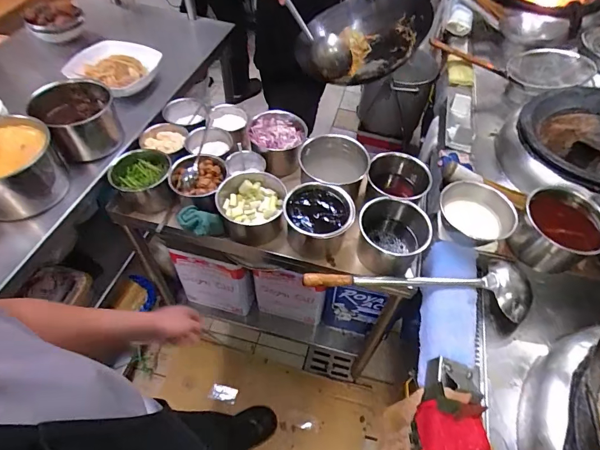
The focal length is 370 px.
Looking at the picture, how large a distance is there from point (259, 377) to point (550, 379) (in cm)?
99.8

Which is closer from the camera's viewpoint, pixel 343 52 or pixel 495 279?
pixel 495 279

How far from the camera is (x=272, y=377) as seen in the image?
4.669 feet

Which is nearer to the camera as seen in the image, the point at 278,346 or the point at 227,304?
the point at 227,304

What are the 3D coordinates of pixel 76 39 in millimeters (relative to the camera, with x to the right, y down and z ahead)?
(-704, -586, 1195)

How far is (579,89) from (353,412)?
1310 mm

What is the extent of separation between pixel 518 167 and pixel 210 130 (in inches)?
35.63

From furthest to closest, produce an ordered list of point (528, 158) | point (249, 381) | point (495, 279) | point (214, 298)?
point (249, 381)
point (214, 298)
point (528, 158)
point (495, 279)

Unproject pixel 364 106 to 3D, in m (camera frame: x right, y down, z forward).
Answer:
(0.289, -0.534, 1.648)

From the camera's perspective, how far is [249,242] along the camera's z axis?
2.870 feet

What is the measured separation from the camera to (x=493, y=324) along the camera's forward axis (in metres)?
0.808

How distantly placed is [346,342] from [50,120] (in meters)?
1.057

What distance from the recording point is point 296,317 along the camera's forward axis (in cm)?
130.0

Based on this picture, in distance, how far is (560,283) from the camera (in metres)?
0.852

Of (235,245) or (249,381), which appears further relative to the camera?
(249,381)

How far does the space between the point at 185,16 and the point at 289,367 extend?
1376mm

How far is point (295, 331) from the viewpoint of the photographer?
132.4 cm

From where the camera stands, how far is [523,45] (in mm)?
1417

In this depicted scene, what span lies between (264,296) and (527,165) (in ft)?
2.947

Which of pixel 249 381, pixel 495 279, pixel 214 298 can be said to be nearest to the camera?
pixel 495 279

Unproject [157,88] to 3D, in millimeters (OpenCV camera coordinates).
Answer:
(-390, -376, 1033)

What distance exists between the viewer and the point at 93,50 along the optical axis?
1.069 m

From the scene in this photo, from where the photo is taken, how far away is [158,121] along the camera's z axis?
1.020 meters
